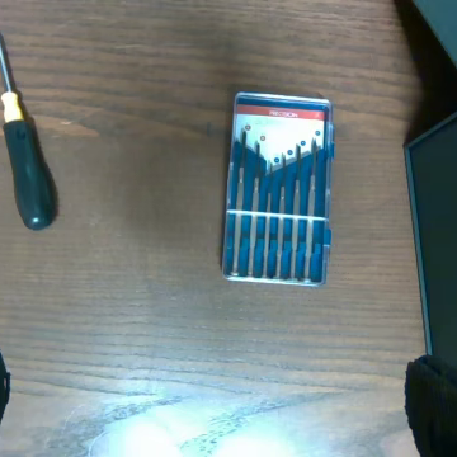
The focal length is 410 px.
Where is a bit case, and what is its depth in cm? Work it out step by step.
Position in the image: (281, 147)
Edges: (274, 282), (286, 97)
Size in the image = √((286 − 274)² + (282 − 97)²) = 185 px
Real size ≈ 13.4 cm
Depth = focal length × real size / size in the image = 410 × 13.4 / 185 = 29.7 cm
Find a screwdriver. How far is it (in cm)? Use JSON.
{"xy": [36, 203], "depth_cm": 27.1}
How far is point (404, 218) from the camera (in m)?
0.298
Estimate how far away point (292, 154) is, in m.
0.295
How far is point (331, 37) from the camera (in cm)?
31.3
